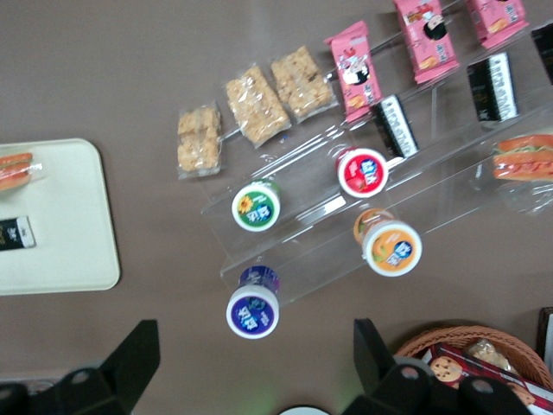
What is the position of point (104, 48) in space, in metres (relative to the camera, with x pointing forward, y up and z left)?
(0.524, 0.253, 0.280)

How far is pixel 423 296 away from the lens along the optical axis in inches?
22.64

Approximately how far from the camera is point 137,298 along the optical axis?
1.977 ft

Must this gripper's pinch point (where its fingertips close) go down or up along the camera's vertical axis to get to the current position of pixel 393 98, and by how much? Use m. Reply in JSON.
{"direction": "up", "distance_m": 0.179}

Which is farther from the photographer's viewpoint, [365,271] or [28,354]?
[28,354]

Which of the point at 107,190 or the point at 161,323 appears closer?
the point at 107,190

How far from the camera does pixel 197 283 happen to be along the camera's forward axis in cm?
59.1

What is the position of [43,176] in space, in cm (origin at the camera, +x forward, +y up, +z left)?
(56.6, 5.4, 40.6)

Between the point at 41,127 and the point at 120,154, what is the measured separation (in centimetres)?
14.0

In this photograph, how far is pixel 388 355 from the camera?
10.8cm

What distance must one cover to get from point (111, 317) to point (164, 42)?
490 millimetres

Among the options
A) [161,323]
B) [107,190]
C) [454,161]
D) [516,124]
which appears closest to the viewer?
[516,124]

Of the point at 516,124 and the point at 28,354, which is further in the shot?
the point at 28,354

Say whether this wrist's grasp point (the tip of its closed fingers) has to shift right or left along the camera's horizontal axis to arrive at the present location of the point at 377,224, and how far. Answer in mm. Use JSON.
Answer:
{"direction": "right", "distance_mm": 107}

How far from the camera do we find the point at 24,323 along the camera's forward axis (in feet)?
2.046

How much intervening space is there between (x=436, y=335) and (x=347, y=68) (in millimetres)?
439

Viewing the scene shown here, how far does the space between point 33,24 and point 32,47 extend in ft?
0.114

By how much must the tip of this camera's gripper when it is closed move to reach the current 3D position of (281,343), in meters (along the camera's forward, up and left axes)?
(0.450, -0.194, -0.011)

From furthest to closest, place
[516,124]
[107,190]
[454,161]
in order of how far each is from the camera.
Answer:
[107,190], [454,161], [516,124]

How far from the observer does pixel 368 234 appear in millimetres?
333

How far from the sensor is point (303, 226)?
56.0 centimetres

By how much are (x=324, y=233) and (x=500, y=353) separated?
1.211 feet

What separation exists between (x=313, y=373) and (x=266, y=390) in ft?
0.312

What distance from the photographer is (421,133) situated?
523mm

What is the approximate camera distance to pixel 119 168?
55.9cm

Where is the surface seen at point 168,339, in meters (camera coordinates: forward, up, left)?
(0.615, -0.244, 0.207)

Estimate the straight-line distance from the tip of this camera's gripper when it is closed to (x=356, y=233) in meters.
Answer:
0.261
